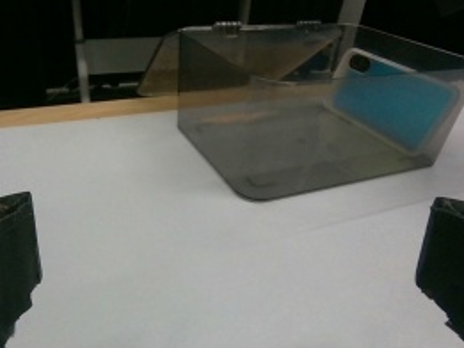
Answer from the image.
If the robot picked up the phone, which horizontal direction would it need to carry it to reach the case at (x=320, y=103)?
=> left
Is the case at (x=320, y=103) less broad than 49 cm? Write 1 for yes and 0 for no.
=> 1
